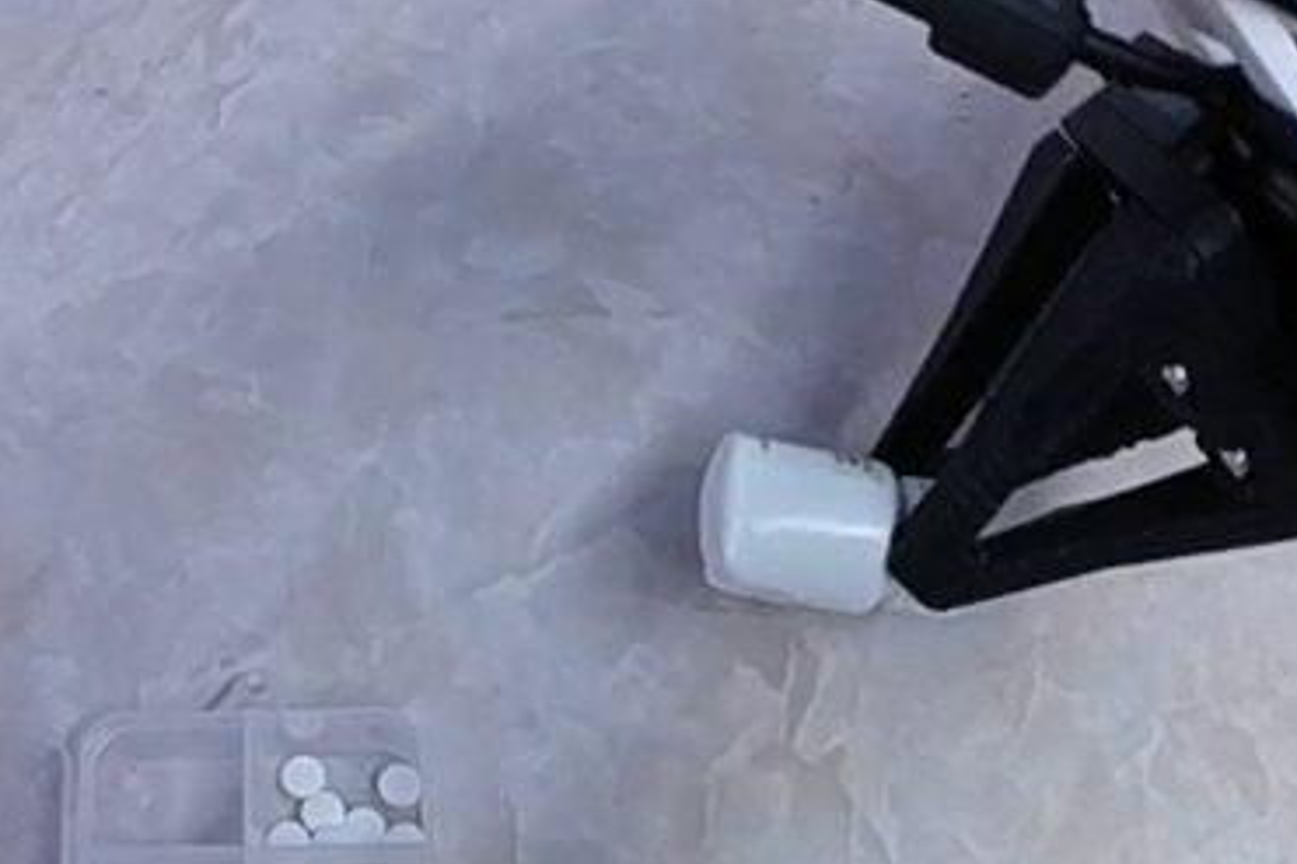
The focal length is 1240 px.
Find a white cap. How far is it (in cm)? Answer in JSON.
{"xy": [798, 519], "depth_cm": 21.6}
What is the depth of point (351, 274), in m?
0.29
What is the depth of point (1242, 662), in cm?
27.4
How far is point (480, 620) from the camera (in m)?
0.24
